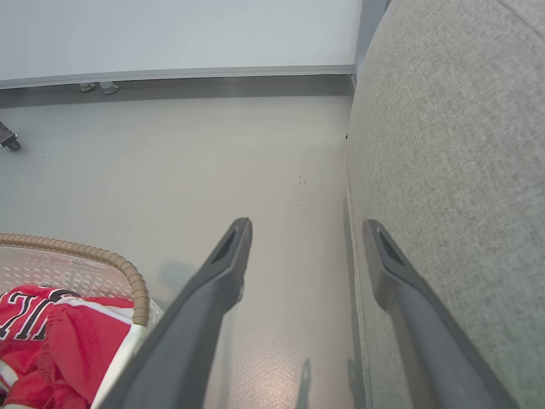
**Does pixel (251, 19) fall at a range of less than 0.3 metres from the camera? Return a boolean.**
false

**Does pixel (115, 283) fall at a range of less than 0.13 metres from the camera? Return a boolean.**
false

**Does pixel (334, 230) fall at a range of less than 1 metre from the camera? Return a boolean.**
true

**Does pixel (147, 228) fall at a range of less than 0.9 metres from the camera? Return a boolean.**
true

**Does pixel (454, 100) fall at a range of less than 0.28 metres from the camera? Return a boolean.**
true

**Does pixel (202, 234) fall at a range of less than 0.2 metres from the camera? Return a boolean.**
false

